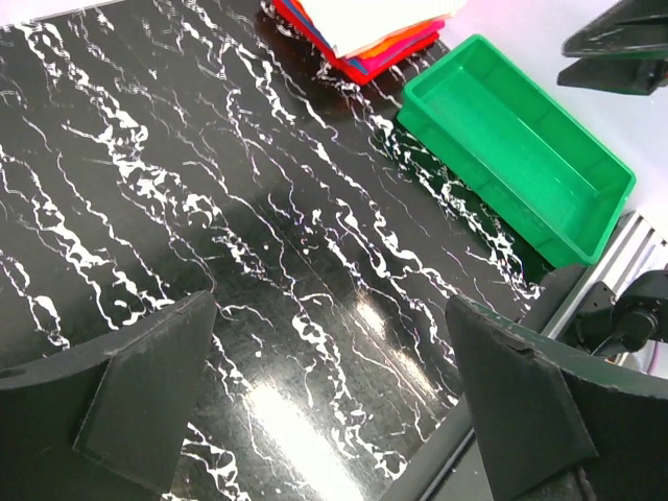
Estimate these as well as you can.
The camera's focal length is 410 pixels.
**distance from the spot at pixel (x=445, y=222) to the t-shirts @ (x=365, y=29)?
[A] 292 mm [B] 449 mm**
A

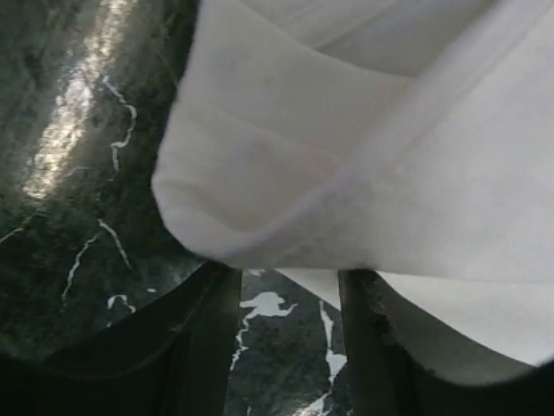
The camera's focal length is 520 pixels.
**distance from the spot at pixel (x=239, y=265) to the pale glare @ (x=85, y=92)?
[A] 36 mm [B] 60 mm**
B

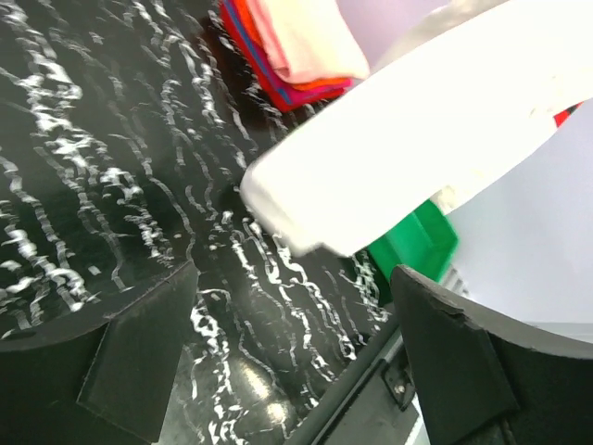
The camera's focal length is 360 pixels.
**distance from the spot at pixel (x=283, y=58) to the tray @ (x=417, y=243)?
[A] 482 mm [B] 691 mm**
A

